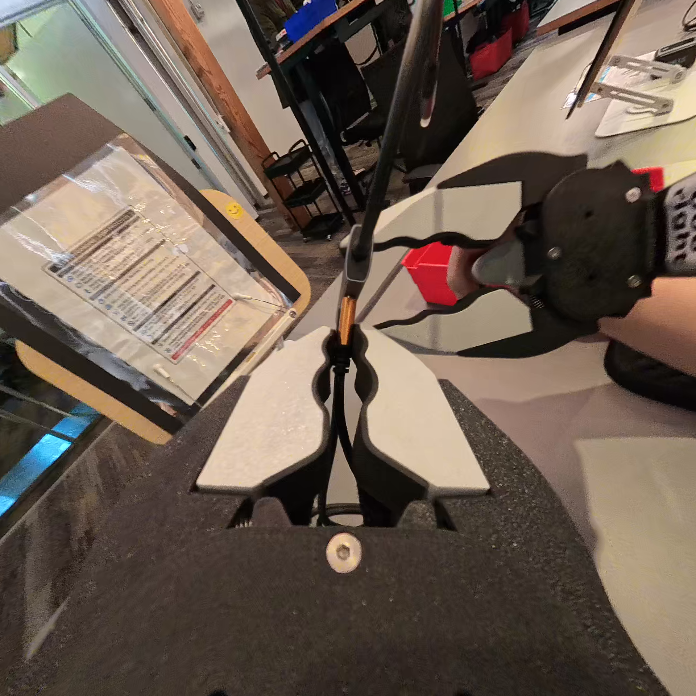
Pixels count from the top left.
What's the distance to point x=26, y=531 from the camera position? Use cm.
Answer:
~197.5 centimetres.
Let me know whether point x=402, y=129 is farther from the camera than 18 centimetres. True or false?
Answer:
False.
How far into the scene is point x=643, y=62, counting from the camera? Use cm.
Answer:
~69.3 centimetres.
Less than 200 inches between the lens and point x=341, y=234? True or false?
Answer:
True.
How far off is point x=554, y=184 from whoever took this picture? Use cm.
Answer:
~14.4 centimetres.
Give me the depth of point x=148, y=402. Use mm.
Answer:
~393 millimetres.
